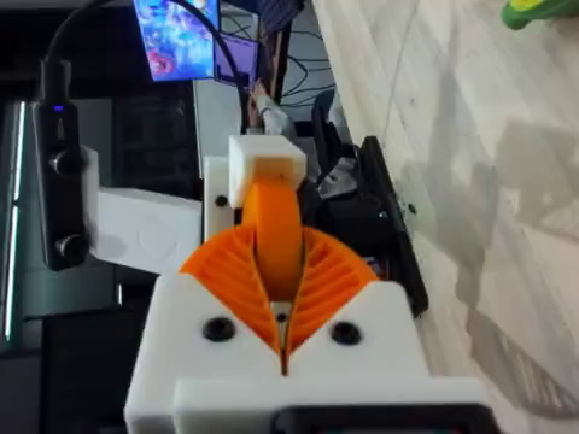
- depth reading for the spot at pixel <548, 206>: 263 mm
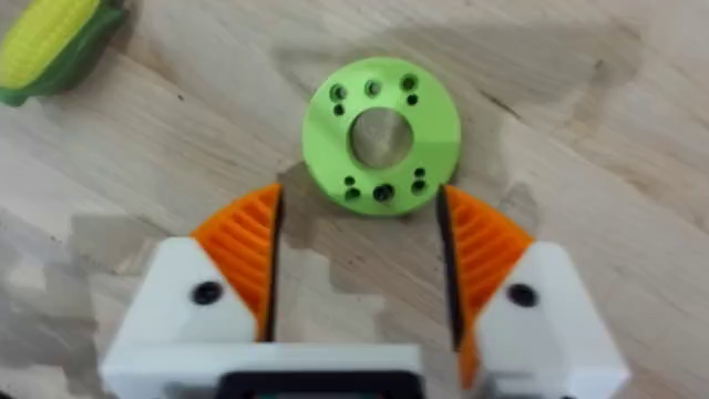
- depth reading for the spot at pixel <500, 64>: 235 mm
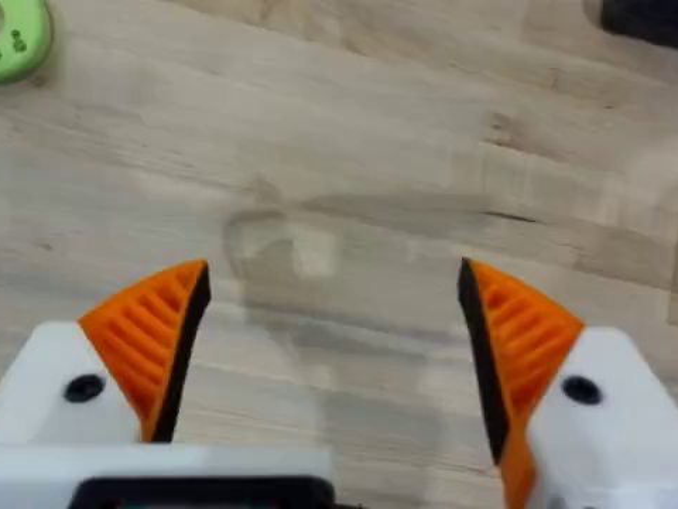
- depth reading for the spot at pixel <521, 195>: 459 mm
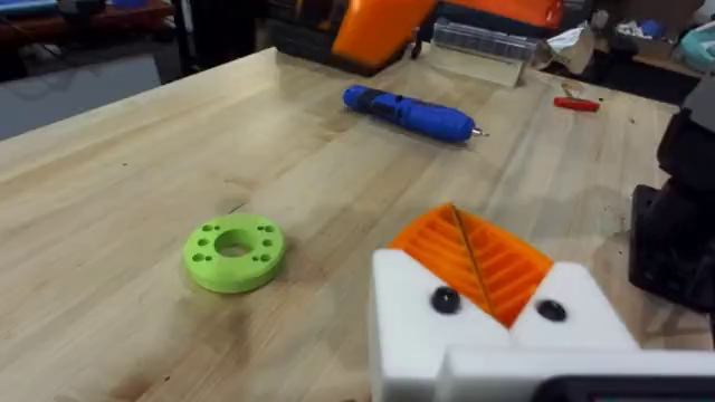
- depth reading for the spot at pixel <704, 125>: 332 mm
